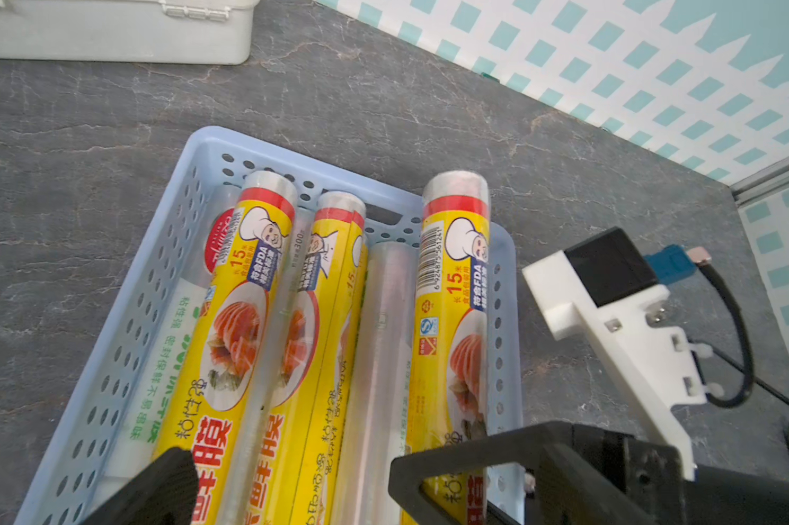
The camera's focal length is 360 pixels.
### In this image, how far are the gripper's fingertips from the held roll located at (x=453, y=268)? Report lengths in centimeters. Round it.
13

